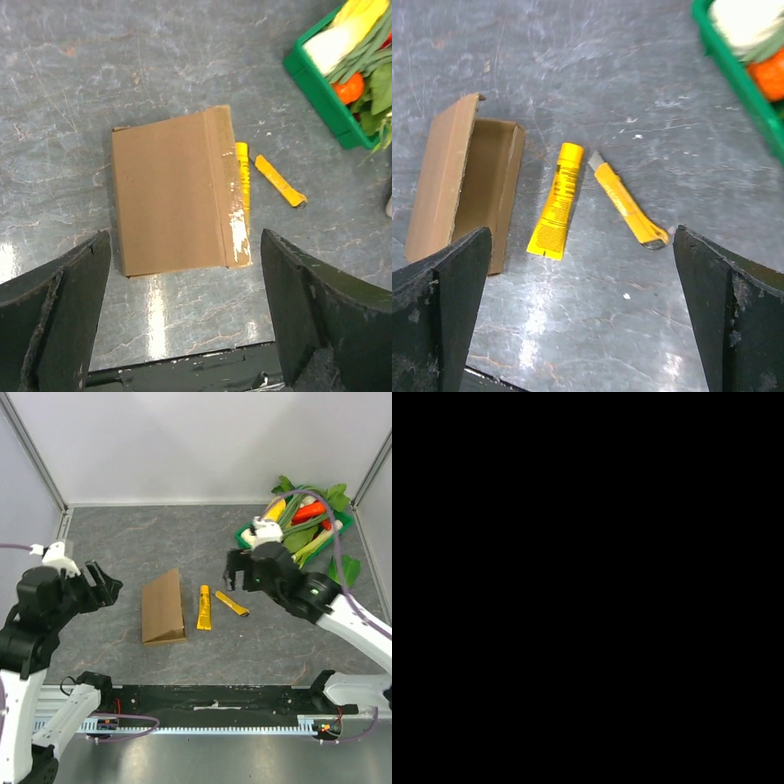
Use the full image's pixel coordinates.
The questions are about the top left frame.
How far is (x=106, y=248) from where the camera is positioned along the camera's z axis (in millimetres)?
139

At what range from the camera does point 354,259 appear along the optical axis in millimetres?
615

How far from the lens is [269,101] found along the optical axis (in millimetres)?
595

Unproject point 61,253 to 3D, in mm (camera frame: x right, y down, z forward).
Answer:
(-173, 74, 407)

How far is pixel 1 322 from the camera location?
0.199 ft

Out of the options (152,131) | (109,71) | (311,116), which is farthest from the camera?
(311,116)

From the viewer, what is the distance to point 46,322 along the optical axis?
0.263 feet

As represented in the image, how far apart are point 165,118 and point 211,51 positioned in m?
0.165

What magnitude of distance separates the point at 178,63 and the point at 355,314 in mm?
527

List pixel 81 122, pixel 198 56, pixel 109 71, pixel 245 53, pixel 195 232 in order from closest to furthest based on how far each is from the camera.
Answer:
pixel 195 232 < pixel 81 122 < pixel 109 71 < pixel 198 56 < pixel 245 53

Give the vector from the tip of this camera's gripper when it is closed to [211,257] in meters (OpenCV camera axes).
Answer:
(0.024, 0.053, 0.229)

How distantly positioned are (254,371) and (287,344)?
0.439 metres

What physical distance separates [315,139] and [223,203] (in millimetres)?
336

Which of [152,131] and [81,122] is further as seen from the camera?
[81,122]

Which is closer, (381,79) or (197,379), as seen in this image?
(197,379)

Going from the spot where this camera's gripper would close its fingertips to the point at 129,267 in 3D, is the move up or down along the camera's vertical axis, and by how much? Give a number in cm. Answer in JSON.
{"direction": "down", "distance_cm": 7.2}

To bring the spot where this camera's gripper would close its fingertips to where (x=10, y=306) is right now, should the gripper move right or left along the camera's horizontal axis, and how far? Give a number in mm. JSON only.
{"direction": "left", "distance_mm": 33}

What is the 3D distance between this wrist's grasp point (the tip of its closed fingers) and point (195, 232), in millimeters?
240

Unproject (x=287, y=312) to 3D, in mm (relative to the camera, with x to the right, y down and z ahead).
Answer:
(31, 40, 111)

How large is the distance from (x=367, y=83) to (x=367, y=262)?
347 millimetres

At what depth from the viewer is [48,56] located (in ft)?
1.453

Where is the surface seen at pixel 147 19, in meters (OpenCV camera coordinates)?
(-0.079, -0.287, 0.518)

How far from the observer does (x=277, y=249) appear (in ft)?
0.398

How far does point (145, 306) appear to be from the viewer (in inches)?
17.32

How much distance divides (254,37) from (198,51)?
0.133m

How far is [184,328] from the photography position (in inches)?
17.99

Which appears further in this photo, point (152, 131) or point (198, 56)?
point (198, 56)
